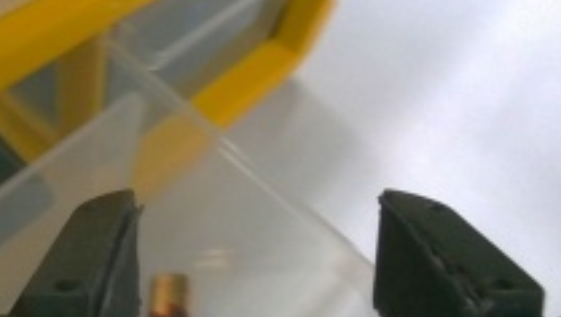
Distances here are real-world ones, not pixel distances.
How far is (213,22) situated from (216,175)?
0.096 metres

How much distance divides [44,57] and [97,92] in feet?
0.101

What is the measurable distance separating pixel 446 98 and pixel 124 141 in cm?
22.2

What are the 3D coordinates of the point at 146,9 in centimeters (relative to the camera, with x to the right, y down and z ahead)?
(-3.4, -3.8, 14.7)

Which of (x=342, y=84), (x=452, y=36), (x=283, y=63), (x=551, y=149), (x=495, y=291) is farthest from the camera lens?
(x=452, y=36)

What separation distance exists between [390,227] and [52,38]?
0.269 ft

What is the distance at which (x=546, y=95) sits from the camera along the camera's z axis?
360 millimetres

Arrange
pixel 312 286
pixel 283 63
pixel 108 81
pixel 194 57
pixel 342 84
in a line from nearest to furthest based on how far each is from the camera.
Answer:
pixel 108 81 < pixel 194 57 < pixel 312 286 < pixel 283 63 < pixel 342 84

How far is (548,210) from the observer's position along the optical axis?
0.311 meters

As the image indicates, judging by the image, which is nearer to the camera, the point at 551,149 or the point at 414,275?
the point at 414,275

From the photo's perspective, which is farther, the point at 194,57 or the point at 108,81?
the point at 194,57

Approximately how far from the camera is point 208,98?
0.809 ft

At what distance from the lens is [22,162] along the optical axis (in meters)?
0.208

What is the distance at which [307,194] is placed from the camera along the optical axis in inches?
10.50

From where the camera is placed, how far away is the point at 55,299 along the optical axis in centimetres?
6.8

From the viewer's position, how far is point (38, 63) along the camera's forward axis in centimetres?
12.6

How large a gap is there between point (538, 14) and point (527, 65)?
2.04 inches

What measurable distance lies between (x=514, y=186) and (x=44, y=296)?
0.284 metres

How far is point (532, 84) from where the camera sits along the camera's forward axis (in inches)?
14.24

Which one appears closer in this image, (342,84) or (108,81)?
(108,81)

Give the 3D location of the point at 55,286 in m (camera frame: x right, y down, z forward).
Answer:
(-0.029, 0.016, 0.070)

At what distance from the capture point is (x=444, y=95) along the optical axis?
333mm

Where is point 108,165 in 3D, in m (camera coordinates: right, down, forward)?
(-0.049, 0.002, 0.162)
